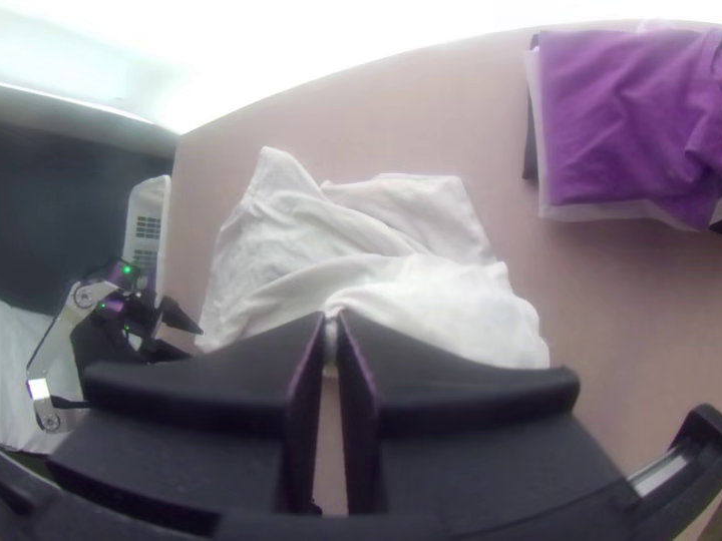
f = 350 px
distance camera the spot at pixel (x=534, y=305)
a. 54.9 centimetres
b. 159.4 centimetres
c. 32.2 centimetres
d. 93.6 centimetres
c
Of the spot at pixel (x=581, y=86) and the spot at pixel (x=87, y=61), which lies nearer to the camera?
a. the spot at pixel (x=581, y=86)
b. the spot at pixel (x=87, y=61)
a
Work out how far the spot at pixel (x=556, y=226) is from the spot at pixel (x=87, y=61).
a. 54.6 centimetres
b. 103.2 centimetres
b
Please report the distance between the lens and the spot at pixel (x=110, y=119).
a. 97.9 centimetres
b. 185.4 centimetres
a
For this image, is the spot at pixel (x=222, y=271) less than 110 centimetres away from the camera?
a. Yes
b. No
a
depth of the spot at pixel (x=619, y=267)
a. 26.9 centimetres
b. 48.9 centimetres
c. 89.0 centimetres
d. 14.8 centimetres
a
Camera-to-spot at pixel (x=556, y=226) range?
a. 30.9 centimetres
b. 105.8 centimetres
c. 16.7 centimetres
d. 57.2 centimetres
a
